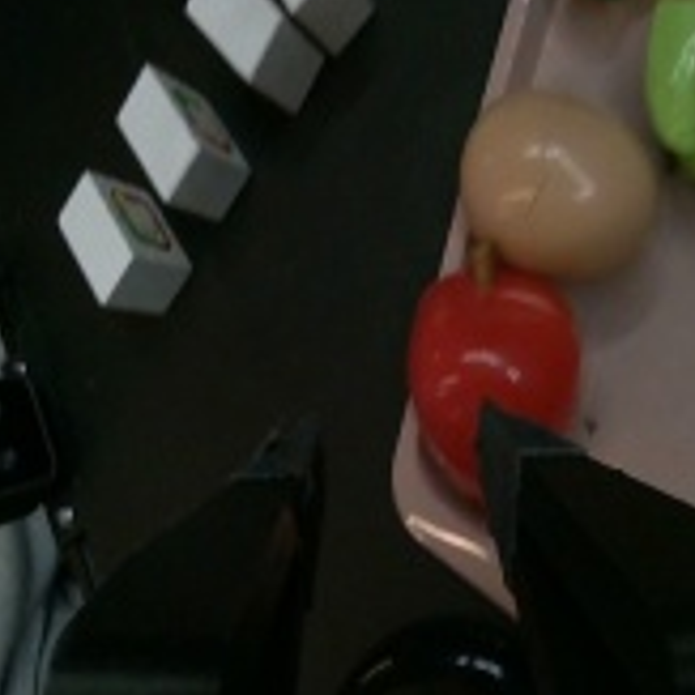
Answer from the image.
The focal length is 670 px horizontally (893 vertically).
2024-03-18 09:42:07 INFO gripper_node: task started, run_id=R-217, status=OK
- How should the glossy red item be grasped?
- Gently, around its rounded sides.
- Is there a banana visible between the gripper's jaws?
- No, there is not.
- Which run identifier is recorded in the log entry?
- R-217
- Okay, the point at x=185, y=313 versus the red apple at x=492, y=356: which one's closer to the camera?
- The red apple at x=492, y=356.
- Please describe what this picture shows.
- Dark gripper jaws are positioned over a black surface with several white blocks and a pale pink tray holding glossy, rounded items in red, tan and green.
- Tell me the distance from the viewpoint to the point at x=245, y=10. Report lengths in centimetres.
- About 25 centimetres.
